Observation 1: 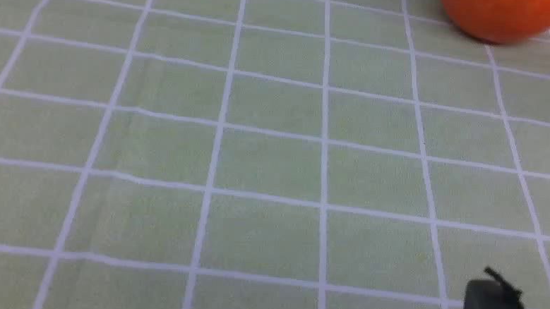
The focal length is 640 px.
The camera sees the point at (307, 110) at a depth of twelve inches.
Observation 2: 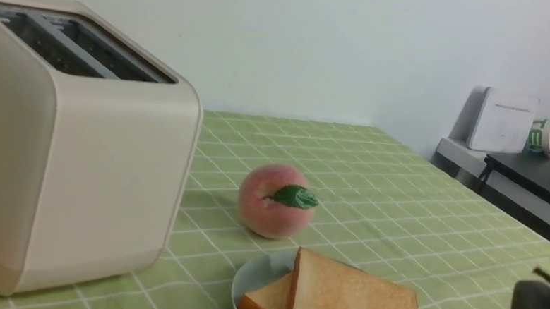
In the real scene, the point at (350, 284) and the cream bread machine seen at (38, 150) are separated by eleven inches, point to point.
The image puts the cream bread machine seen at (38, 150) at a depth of fifteen inches.
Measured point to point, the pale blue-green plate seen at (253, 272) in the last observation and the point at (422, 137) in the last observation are thirty-five inches apart.
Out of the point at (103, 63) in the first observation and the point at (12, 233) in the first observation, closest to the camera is the point at (12, 233) in the first observation.
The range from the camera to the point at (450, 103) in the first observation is thirteen inches.
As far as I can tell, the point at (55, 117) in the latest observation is fifteen inches from the camera.
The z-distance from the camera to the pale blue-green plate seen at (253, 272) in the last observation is twenty-two inches.
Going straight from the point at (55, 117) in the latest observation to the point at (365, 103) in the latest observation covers thirty-three inches.
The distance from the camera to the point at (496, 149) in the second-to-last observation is twelve inches.
